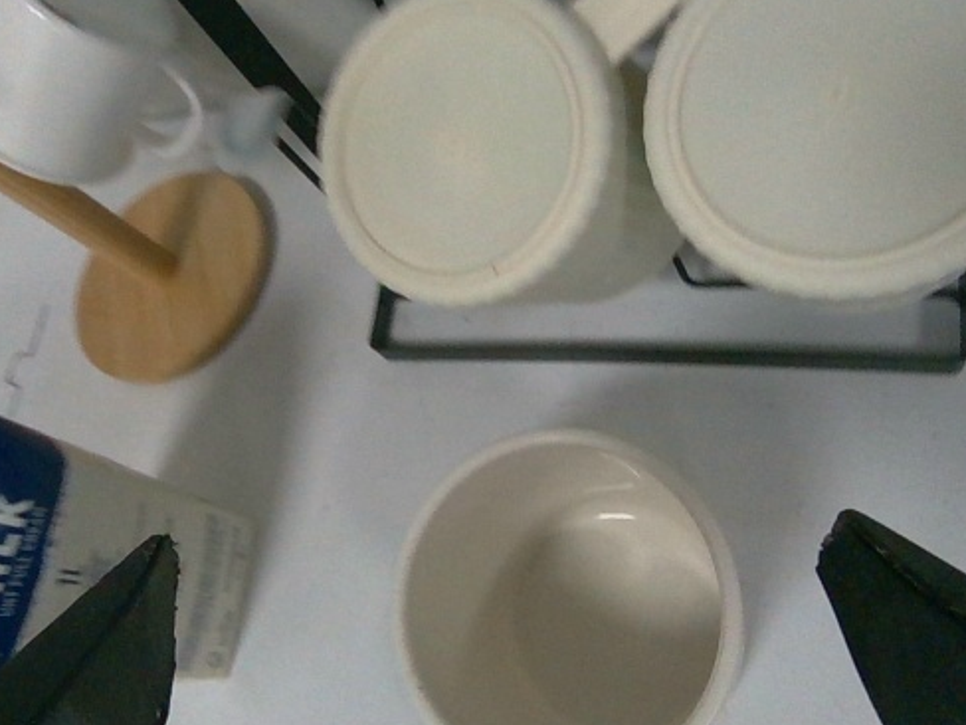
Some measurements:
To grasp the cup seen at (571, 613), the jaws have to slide right.
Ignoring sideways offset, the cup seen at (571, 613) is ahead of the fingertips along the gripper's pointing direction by 12.2 centimetres.
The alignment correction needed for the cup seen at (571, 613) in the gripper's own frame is 5.1 centimetres right and 14.7 centimetres down.
